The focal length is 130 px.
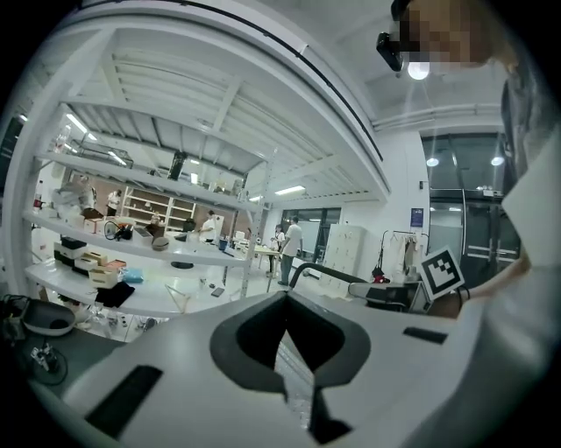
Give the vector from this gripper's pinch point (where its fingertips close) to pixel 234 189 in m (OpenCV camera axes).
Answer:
(-0.358, -0.316, 0.796)

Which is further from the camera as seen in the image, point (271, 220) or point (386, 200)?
point (271, 220)

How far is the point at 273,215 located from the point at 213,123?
431.0 centimetres

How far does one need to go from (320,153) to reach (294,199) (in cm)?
326.1

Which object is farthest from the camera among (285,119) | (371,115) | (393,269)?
(371,115)

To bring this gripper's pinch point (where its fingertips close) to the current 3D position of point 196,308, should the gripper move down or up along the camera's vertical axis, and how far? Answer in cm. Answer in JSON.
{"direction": "down", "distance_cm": 56.6}

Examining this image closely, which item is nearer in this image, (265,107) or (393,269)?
(265,107)

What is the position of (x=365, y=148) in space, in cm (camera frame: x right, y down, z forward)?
(135.8, -128.8, 180.6)

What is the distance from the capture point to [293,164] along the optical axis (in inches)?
112.06

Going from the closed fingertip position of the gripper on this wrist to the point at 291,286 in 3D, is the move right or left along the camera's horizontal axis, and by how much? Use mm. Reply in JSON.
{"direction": "right", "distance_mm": 46}

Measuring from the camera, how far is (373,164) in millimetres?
2121

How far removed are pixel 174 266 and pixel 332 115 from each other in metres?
4.085

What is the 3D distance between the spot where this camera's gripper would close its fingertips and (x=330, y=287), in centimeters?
379.6

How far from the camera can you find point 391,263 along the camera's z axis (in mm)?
2475

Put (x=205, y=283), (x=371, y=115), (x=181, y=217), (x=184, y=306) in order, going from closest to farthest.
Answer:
1. (x=184, y=306)
2. (x=205, y=283)
3. (x=371, y=115)
4. (x=181, y=217)

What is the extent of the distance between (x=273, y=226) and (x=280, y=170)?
2.961 meters

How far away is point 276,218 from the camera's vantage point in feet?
18.777

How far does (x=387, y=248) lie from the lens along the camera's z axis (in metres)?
2.622

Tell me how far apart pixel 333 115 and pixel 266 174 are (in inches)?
50.19

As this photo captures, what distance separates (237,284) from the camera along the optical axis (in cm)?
266.0

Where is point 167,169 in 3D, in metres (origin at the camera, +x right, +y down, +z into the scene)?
(-4.340, -2.134, 3.837)

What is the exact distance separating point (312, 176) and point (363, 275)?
2.908 meters

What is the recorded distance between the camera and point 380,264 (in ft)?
8.721

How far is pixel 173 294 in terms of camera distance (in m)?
0.829

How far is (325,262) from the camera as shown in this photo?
3.577 meters

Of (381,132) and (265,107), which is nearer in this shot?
(265,107)

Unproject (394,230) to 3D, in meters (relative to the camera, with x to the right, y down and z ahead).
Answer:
(2.705, 0.120, 2.680)
